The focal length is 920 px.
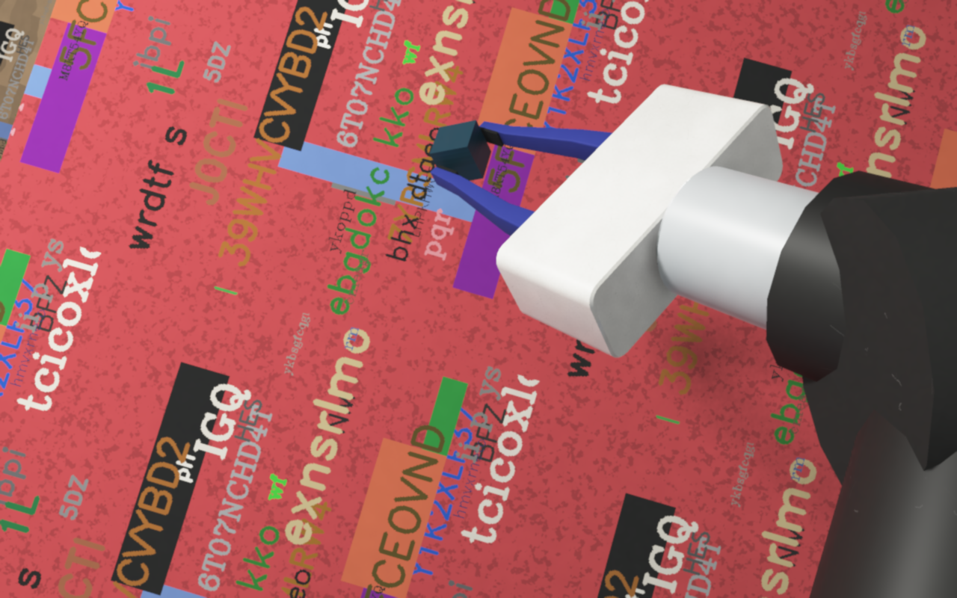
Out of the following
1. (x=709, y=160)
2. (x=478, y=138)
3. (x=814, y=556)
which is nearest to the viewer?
(x=709, y=160)

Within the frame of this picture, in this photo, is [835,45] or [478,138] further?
[835,45]

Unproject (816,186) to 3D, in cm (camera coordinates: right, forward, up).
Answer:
(24.1, 65.7, 8.0)

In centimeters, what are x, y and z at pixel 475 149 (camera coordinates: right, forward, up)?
(-0.1, 49.0, 7.9)

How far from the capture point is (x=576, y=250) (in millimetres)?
378

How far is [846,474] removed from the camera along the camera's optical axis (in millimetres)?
295

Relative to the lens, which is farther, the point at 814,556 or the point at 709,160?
the point at 814,556

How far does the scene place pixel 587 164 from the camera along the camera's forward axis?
1.358 feet

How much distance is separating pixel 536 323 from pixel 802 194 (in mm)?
318

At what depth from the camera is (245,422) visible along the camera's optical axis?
0.641 meters

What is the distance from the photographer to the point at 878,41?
0.668 meters

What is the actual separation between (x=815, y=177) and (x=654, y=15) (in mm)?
164

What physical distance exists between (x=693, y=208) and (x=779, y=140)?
1.101 ft

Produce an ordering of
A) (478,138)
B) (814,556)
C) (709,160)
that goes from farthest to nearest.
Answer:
1. (814,556)
2. (478,138)
3. (709,160)

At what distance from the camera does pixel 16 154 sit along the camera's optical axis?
660mm

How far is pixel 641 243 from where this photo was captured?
36.9cm

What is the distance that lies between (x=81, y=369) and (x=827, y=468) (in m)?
0.522

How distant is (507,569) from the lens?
0.631m

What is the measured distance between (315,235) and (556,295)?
1.038ft

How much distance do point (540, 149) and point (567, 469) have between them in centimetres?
25.4

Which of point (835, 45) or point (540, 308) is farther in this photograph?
point (835, 45)

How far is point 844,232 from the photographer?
0.298 meters

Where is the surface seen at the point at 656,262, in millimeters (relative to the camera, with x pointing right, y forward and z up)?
(73, 380, 15)
